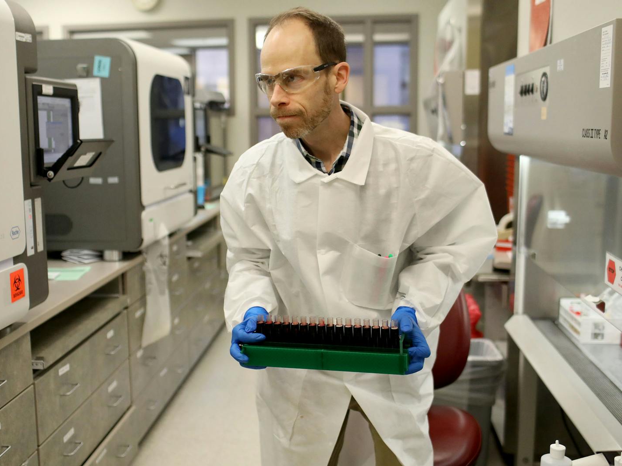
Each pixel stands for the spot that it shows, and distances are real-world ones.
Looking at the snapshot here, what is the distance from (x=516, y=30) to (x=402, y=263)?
203 cm

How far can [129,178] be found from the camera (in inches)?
94.3

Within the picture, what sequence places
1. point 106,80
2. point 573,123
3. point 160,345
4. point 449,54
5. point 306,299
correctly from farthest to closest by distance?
point 449,54
point 160,345
point 106,80
point 306,299
point 573,123

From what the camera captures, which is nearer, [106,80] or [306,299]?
[306,299]

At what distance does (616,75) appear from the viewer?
3.57 ft

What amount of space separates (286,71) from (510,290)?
129 centimetres

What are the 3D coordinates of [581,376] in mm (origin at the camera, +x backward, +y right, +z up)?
(-1607, 701, -373)

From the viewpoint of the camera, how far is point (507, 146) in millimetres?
1859

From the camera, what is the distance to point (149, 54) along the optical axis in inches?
98.6

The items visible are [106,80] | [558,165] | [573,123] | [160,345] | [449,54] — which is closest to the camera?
[573,123]

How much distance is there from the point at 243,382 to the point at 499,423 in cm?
141

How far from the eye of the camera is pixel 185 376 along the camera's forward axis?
3.25 meters

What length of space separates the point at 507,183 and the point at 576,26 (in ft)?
5.94

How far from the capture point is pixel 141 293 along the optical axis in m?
2.51

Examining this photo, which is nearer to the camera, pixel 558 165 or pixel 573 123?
pixel 573 123

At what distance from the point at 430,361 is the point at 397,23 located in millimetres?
3937

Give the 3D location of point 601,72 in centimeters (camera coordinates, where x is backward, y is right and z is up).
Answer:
(-114, 54, 30)

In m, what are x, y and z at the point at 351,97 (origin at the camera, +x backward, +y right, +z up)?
(-5.22, 0.34, 1.14)

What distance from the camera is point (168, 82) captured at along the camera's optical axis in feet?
9.01

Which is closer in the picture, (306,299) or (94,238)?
(306,299)

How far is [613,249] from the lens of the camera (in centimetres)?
141

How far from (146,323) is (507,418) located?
144 centimetres

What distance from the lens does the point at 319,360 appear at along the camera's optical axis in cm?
124
